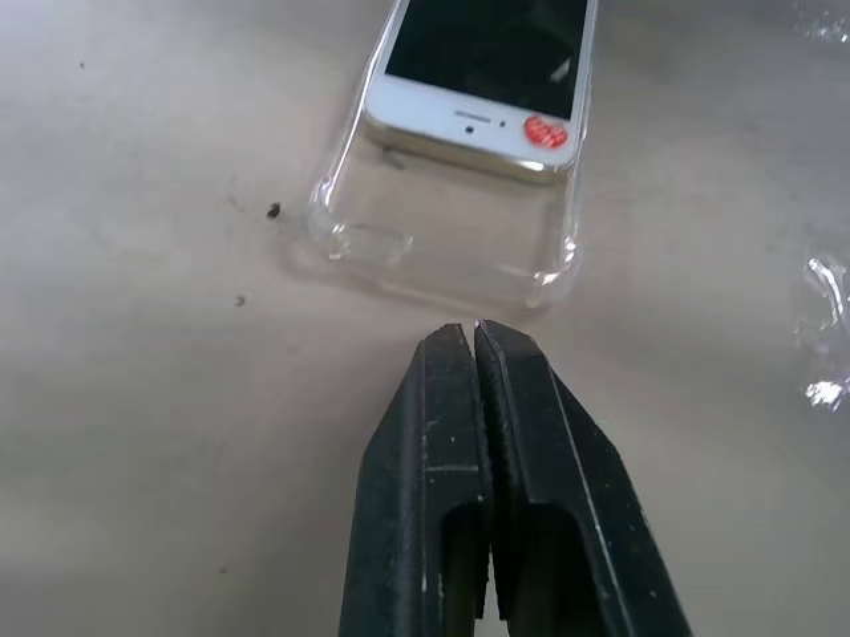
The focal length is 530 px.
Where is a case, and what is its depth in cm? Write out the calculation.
Position in the image: (446, 238)
Edges: (345, 124), (577, 227)
Size in pixels = sqrt((577 - 345)^2 + (227 - 124)^2) = 254 px
Physical size: about 5.9 cm
Depth = focal length * physical size / size in pixels = 530 * 5.9 / 254 = 12.3 cm
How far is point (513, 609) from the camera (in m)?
0.065
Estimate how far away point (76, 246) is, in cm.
10.5
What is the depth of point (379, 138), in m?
0.119
